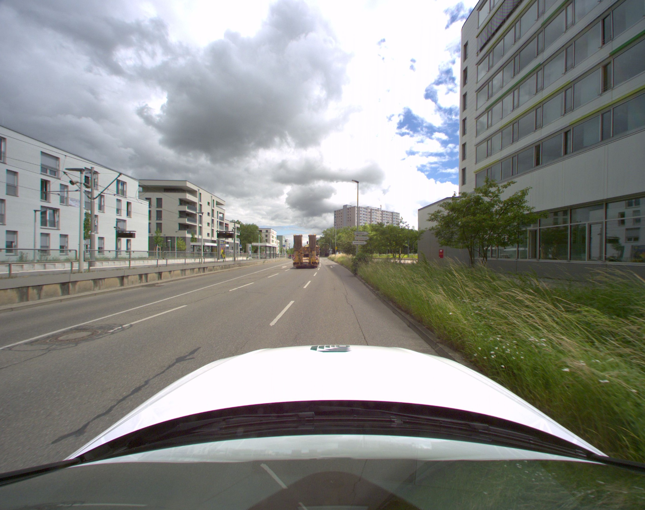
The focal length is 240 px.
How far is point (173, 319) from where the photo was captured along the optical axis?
5829mm

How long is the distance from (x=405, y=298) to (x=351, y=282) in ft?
23.9

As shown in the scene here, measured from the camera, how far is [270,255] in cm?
4524

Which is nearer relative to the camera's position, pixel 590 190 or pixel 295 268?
pixel 590 190

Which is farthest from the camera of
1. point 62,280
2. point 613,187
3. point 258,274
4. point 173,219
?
point 173,219

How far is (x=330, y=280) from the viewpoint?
13.9m

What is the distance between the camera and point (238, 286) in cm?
1163

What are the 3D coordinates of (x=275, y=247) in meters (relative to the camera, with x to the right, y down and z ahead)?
(-10.76, -1.24, 50.21)

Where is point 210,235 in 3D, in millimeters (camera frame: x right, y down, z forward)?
(-33184, -4930, 68447)

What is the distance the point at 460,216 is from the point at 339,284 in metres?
6.20

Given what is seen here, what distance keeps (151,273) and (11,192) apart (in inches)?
1041

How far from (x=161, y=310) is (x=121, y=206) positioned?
42646 millimetres

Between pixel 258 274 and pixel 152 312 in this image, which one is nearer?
pixel 152 312

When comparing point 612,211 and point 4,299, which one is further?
point 612,211

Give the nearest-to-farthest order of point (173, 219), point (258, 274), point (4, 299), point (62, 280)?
point (4, 299) < point (62, 280) < point (258, 274) < point (173, 219)

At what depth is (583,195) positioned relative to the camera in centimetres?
1078

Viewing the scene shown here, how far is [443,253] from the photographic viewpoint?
20762mm

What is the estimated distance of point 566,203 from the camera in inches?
452

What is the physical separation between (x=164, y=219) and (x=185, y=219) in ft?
15.3

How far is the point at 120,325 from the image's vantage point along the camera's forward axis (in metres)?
5.21

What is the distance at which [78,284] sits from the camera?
358 inches

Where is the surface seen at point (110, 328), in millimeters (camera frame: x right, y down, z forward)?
(-4706, 1594, 5238)

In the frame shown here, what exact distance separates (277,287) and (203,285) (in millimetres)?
4179
